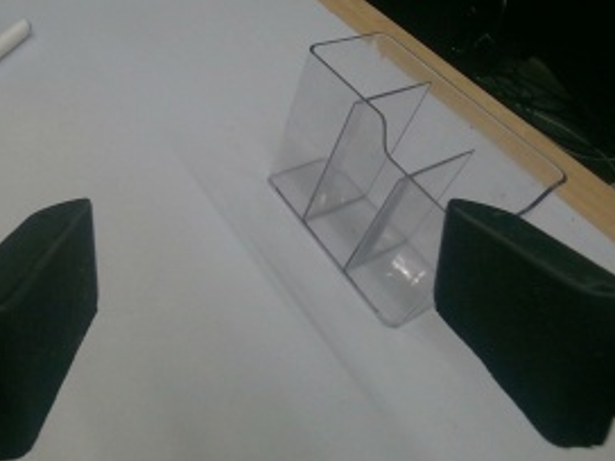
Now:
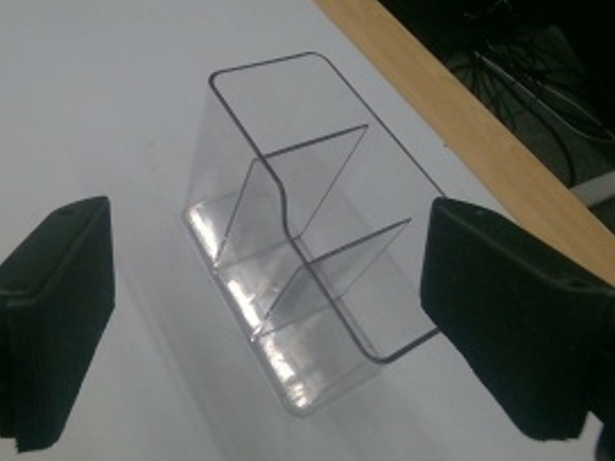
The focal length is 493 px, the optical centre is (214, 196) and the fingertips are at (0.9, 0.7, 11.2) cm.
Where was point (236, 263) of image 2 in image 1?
[322, 215]
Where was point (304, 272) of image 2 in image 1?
[403, 183]
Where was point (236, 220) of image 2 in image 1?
[326, 177]
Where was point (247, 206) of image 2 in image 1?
[346, 146]
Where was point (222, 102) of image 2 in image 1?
[324, 64]
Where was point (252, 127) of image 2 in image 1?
[351, 80]
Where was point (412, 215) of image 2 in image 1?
[475, 147]
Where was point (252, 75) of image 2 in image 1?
[340, 47]
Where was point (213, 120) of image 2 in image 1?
[312, 83]
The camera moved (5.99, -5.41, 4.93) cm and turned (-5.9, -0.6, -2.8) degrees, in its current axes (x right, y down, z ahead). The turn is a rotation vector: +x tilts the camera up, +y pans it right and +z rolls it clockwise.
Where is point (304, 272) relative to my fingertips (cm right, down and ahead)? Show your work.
In image 1: (403, 183)
Lens distortion: small
Corrected for the turn = (403, 183) rotated by (5.9, 0.6, 2.8) degrees = (412, 141)
Disparity in y = 141 - 272 = -131 px
Pixels from centre = 141 - 196 = -55 px
Depth = (focal length * move down - pixels from centre * move ahead) / disparity = (493 * (-5.41) - (-55) * 4.93) / (-131) = (-2667.13 - (-271.15)) / (-131) = -2395.98 / (-131) = 18.3 cm
Right of the camera = (x - centre x) * depth / focal length = (304 - 214) * 18.3 / 493 = 3.3 cm
Down from the camera = (y - centre y) * depth / focal length = (272 - 196) * 18.3 / 493 = 2.8 cm
From the fingertips = (right, down, depth) - fingertips = (3.3, 2.8, 18.3) - (0.9, 0.7, 11.2) = (2.4, 2.1, 7.1) cm
Would the fingertips close on that exact spot? no
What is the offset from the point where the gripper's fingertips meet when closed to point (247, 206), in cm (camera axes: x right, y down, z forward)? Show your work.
In image 1: (346, 146)
Lens distortion: small
Corrected for the turn = (346, 146) rotated by (5.9, 0.6, 2.8) degrees = (357, 101)
Disparity in x = 357 - 247 = 110 px
Pixels from centre = 357 - 214 = 143 px
Depth = (focal length * move right - pixels from centre * move ahead) / disparity = (493 * 5.99 - 143 * 4.93) / 110 = (2953.07 - 704.99) / 110 = 2248.08 / 110 = 20.4 cm
Right of the camera = (x - centre x) * depth / focal length = (247 - 214) * 20.4 / 493 = 1.4 cm
Down from the camera = (y - centre y) * depth / focal length = (206 - 196) * 20.4 / 493 = 0.4 cm
From the fingertips = (right, down, depth) - fingertips = (1.4, 0.4, 20.4) - (0.9, 0.7, 11.2) = (0.5, -0.3, 9.2) cm
Would the fingertips close on that exact spot? no
